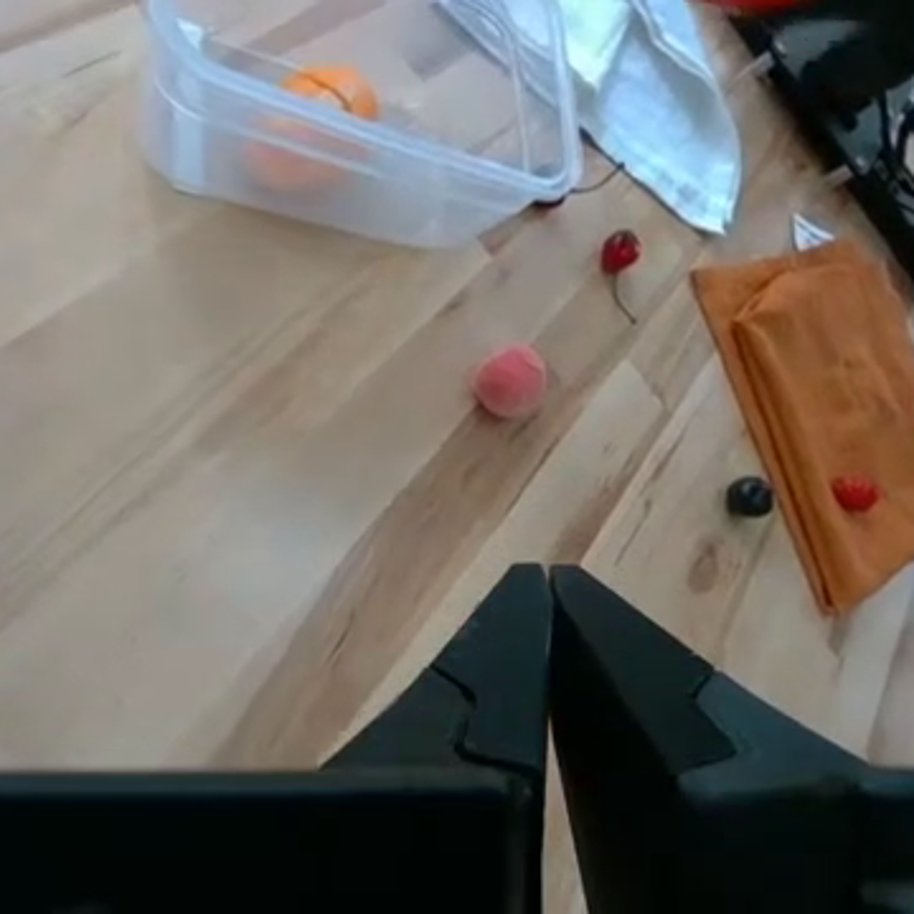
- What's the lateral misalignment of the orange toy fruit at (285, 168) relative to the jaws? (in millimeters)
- About 87 millimeters left, I think.
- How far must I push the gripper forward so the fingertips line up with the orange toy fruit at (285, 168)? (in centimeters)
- I'd say 24 centimeters.
